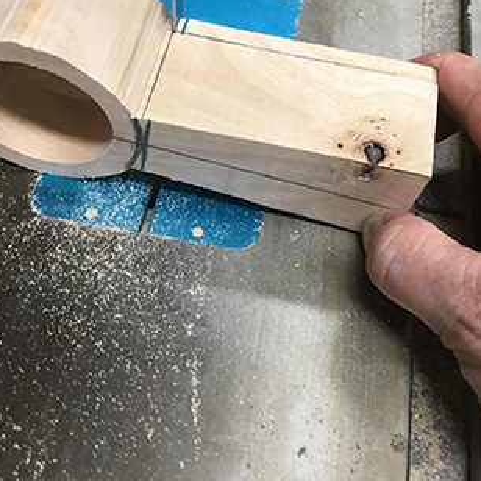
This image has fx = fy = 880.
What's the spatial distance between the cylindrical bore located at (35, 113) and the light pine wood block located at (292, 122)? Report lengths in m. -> 0.102
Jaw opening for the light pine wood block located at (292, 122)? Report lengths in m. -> 0.058
